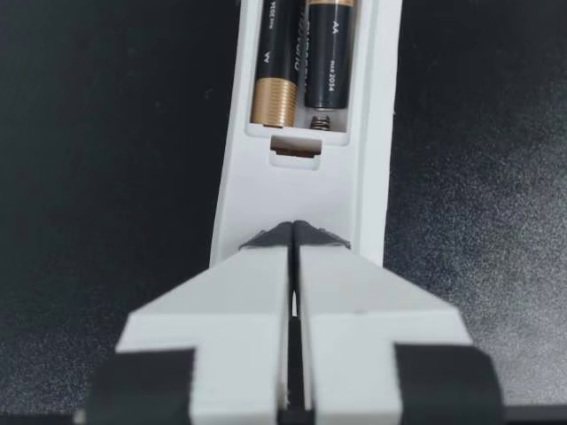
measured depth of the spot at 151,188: 20.3 cm
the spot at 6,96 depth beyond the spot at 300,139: 2.8 cm
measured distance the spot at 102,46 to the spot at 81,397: 12.6 cm
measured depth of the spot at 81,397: 19.5 cm
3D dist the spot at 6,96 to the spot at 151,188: 6.4 cm
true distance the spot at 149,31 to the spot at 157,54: 0.9 cm
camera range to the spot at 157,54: 20.8 cm
